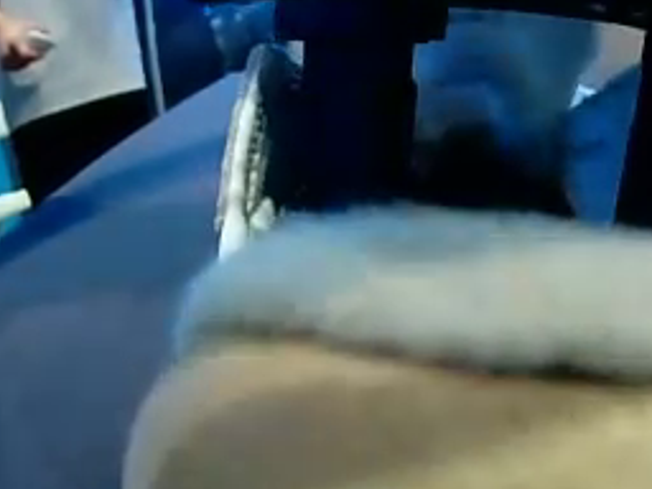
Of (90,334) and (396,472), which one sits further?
(90,334)

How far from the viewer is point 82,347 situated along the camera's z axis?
238 millimetres

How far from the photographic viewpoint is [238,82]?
81.1 cm

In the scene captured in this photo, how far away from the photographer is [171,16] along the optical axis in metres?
1.920

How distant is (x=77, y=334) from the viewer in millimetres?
249

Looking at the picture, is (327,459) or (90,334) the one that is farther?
(90,334)

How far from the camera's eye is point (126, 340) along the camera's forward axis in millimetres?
236

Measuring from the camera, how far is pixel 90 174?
0.506 m

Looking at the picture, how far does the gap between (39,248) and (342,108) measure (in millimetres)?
343

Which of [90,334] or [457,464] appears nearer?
[457,464]

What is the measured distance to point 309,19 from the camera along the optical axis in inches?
3.74

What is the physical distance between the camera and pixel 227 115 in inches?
23.75

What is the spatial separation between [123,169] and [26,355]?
0.280 m

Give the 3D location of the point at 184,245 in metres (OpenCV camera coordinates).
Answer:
(-0.084, -0.001, 0.312)

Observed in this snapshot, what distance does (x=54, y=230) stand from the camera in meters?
0.389

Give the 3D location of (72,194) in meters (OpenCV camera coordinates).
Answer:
(-0.239, -0.053, 0.461)

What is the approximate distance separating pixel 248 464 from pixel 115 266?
29.2 cm

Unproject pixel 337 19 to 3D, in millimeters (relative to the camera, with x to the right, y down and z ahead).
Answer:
(0, -41, 92)

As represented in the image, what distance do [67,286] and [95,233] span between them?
73 mm

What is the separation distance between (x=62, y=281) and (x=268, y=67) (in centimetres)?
25.4

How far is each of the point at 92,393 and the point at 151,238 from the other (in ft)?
0.465
